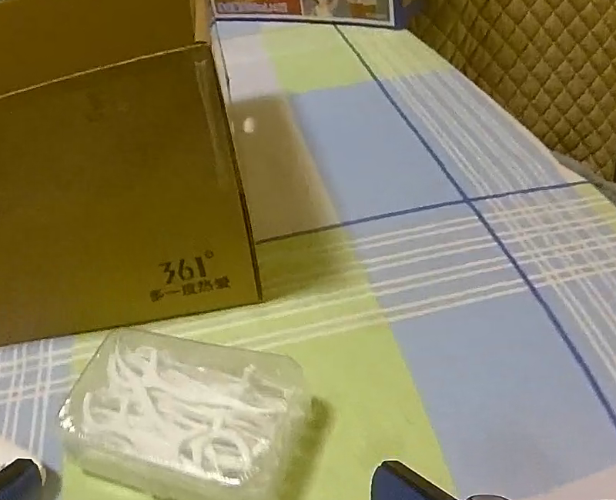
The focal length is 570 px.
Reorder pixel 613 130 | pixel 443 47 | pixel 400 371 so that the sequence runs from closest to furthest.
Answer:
1. pixel 400 371
2. pixel 443 47
3. pixel 613 130

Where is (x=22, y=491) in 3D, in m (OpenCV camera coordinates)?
(-0.058, 0.050, 0.101)

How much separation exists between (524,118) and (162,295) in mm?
650

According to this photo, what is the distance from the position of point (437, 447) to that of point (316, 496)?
0.163 ft

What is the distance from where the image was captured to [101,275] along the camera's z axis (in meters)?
0.241

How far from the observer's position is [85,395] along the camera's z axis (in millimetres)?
200

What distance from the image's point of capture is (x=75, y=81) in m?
0.184

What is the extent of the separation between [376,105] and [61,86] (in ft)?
0.915

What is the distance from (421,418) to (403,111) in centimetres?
25.9

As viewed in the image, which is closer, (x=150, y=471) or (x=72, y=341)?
(x=150, y=471)

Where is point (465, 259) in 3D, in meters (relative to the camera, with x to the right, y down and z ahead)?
(0.080, 0.003, 0.284)

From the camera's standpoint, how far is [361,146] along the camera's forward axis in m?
0.377

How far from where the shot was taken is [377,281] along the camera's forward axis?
0.278 m

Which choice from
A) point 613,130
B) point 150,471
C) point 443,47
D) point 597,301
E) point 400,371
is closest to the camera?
point 150,471

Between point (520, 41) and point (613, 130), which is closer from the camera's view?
point (520, 41)

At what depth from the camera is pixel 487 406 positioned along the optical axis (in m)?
0.216

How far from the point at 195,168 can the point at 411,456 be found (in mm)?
136

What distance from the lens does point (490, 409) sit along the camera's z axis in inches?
8.45

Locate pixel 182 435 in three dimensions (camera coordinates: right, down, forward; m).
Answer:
(-0.042, 0.064, 0.188)

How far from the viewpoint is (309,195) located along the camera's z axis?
33.6 cm

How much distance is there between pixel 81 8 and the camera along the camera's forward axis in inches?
13.80

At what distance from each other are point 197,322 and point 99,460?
0.088 metres

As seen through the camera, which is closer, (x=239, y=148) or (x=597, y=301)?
(x=597, y=301)
